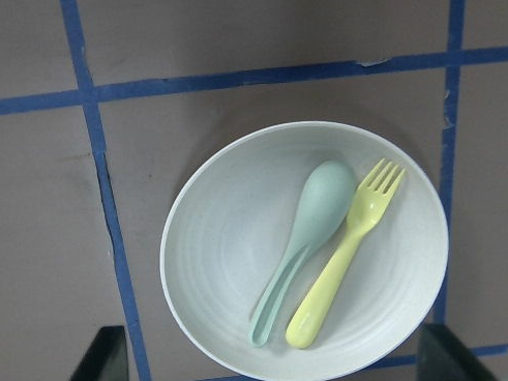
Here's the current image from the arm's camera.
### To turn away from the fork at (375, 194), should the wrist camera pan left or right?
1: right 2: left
2

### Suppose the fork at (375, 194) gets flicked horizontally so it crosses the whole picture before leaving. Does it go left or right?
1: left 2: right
1

